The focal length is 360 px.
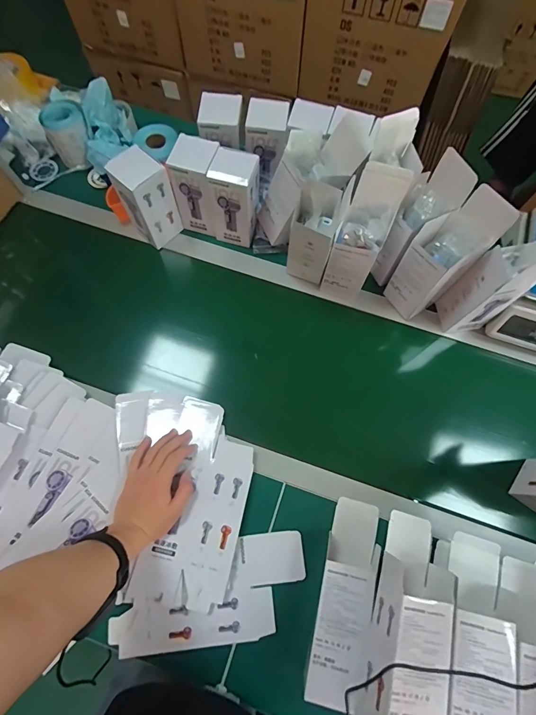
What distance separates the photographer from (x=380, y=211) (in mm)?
559

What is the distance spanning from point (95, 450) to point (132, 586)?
8.32 inches

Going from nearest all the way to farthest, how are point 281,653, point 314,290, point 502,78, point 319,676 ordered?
point 319,676
point 281,653
point 314,290
point 502,78

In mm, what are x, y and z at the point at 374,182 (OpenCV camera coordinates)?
(157, -258, 533)

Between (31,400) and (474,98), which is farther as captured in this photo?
(474,98)

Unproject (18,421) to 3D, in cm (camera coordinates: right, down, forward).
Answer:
(-38.8, 10.0, 56.4)

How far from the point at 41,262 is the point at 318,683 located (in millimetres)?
950

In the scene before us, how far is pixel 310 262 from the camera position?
25.21 inches

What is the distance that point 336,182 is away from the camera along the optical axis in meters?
0.58

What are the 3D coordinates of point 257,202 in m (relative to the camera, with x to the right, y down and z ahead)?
(-0.021, -0.303, 0.708)

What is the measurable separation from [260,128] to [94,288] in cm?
58.7

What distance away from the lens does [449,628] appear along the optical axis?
0.42m

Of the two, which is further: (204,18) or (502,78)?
(502,78)

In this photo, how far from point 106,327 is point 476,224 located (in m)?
0.88

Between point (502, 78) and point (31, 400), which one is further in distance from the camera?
point (502, 78)

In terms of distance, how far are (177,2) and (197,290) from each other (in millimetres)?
801

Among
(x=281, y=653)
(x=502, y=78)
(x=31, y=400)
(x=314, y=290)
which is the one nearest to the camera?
(x=281, y=653)

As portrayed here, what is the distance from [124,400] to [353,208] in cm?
49.3

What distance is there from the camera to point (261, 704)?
503 mm

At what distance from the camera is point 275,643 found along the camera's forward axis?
527 mm

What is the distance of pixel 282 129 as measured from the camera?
25.04 inches

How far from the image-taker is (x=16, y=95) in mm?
782

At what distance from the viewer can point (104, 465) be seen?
587 mm
